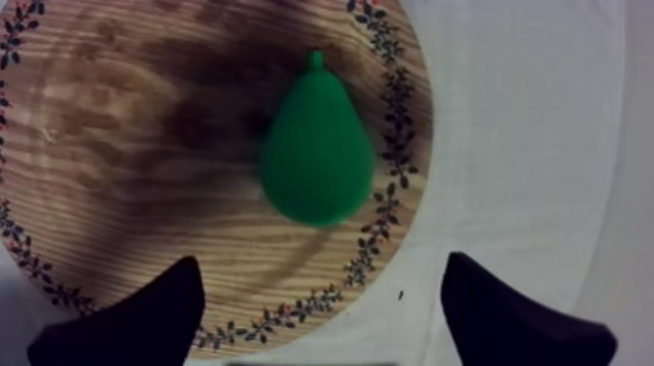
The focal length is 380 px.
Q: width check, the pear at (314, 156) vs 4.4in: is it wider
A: nope
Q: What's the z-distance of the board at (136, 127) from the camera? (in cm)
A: 19.6cm
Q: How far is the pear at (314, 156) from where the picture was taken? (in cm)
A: 17.9cm
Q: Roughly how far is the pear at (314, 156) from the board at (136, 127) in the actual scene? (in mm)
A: 109mm
